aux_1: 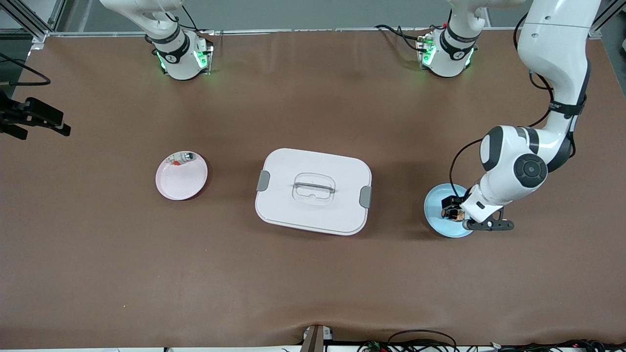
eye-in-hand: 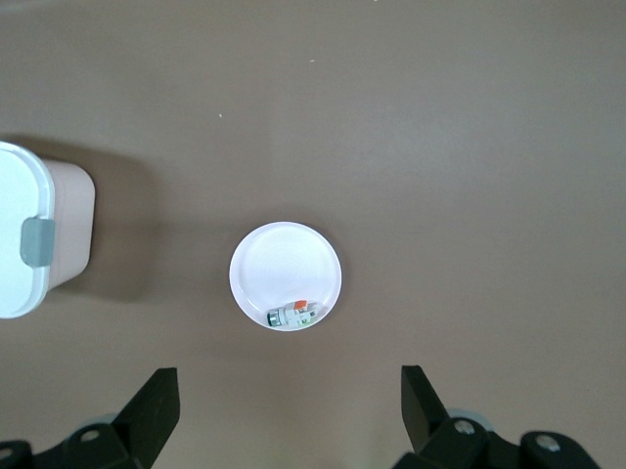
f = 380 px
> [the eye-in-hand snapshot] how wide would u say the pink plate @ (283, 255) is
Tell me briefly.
0.19 metres
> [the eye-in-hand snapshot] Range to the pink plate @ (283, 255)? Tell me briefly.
Maybe 0.63 metres.
